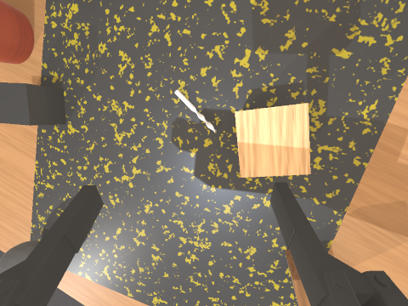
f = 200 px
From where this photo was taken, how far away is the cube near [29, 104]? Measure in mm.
Around 202 millimeters.
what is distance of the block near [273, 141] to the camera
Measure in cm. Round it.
Around 13 centimeters.
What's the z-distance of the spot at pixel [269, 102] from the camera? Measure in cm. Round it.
Around 19 centimeters.
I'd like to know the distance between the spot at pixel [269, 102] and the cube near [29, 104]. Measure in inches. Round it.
Around 9 inches.
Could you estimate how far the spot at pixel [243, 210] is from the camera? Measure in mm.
Around 213 millimeters.
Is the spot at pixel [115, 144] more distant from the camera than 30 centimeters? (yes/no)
No.
